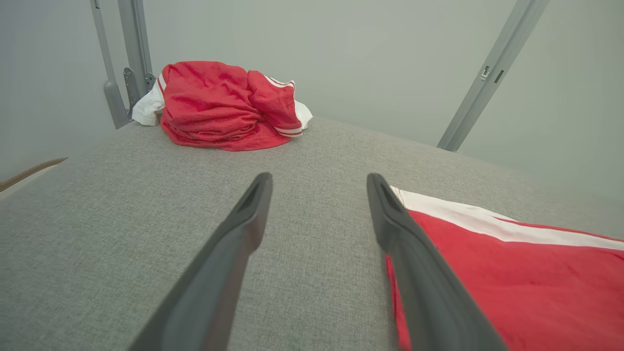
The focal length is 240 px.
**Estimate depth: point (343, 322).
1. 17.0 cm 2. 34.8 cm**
1

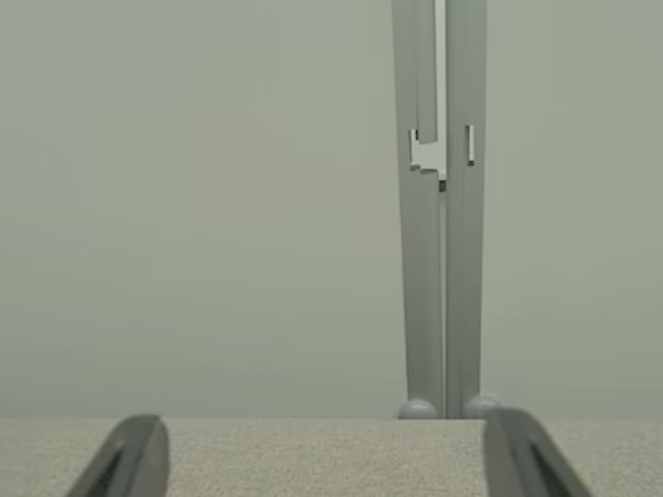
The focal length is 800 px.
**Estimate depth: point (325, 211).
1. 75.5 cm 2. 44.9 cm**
1

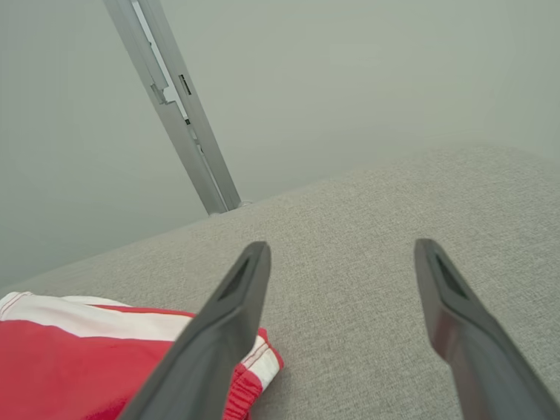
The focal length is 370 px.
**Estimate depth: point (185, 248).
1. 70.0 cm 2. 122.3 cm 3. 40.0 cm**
3

